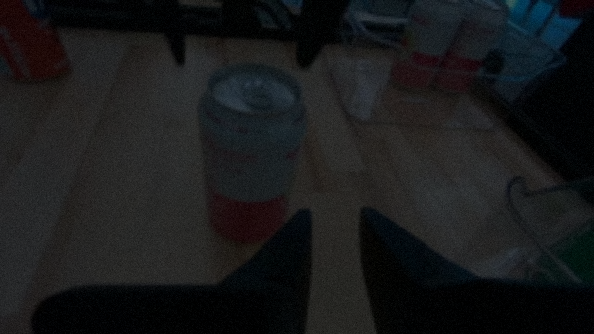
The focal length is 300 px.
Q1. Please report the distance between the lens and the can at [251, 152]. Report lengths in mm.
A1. 169 millimeters.

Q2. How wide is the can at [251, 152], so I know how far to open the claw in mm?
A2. 60 millimeters.

